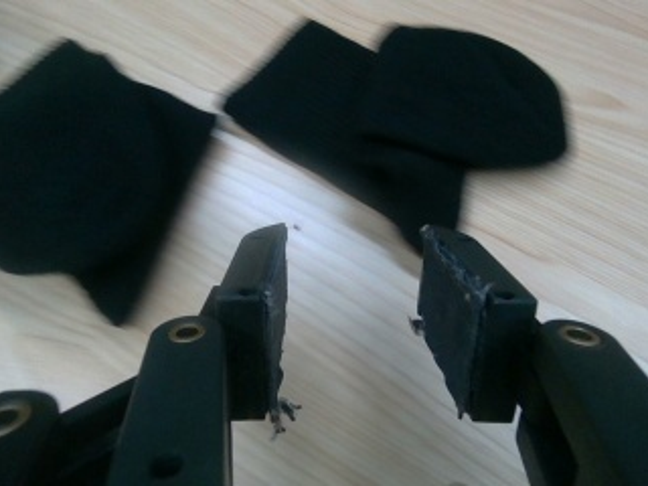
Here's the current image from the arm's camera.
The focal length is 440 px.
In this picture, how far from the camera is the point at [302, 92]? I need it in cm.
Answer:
20.5
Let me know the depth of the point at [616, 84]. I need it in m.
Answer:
0.213
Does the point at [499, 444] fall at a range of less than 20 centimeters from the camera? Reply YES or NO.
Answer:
YES
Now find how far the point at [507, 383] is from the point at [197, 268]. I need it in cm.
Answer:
11.9
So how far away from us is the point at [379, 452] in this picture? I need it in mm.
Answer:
138
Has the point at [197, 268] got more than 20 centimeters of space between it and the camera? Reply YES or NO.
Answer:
NO
